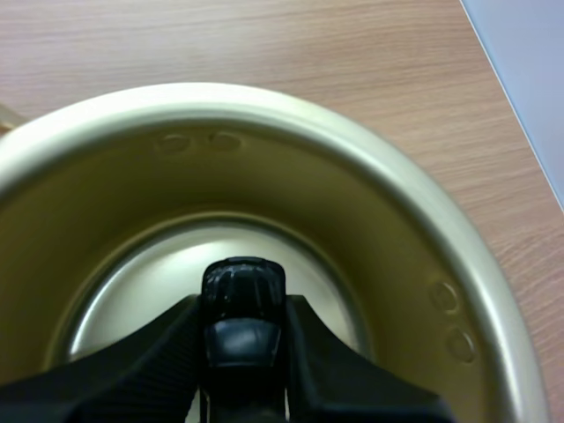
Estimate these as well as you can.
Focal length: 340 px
- How do the spot at (113,243) and the spot at (483,145) compare, which is closer to the camera?
A. the spot at (113,243)
B. the spot at (483,145)
- A
- Estimate how far from the lens the spot at (255,64) is.
A. 11.2 cm
B. 6.9 cm
C. 18.3 cm
D. 29.8 cm
- C
- In this picture, how far from the camera is the spot at (33,21)?
A. 16.9 cm
B. 46.9 cm
C. 28.2 cm
D. 78.1 cm
- A
- What's the range from the camera to the spot at (445,280)?
A. 9.8 cm
B. 16.5 cm
C. 27.7 cm
D. 46.5 cm
- A
- The spot at (445,280) is how far from the spot at (33,21)?
A. 34.2 cm
B. 21.9 cm
- B
- How far is the spot at (293,143) from where the picture was taken?
A. 10.2 cm
B. 21.0 cm
- A
- Can you tell how far the spot at (478,357) is from the camera?
A. 3.0 cm
B. 9.3 cm
C. 16.4 cm
D. 5.3 cm
- B
- How far from the spot at (113,243) is the spot at (255,64)?
A. 11.6 cm
B. 21.4 cm
- A
